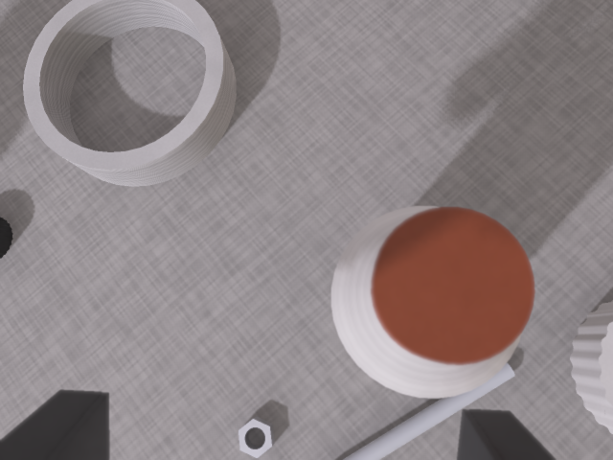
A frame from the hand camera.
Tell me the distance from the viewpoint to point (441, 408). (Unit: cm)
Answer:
It's roughly 19.3 cm from the lens.
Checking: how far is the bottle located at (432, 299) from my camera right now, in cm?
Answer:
The depth is 9.4 cm.
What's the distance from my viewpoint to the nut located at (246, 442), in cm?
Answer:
It's 19.9 cm away.
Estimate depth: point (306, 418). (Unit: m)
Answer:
0.204 m or so.
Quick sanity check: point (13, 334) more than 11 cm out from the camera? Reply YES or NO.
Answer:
YES
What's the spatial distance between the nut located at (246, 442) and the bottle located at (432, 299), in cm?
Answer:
That's roughly 13.6 cm.
